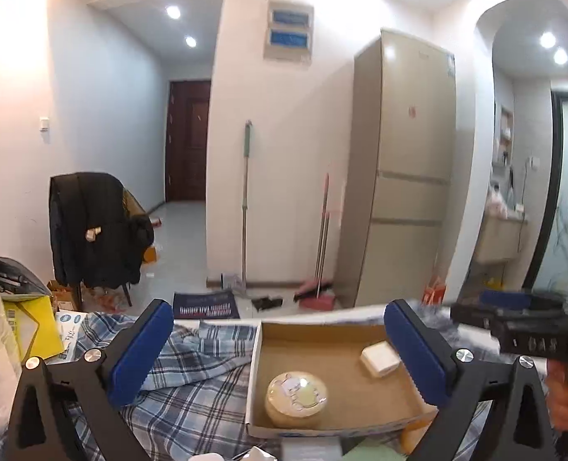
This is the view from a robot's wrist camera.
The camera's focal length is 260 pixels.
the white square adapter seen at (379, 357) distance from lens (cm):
33.0
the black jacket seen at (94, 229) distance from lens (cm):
107.8
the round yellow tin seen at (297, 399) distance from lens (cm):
23.5
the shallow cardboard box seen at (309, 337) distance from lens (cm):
38.0
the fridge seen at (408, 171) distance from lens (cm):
121.0
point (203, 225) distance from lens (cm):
314.8
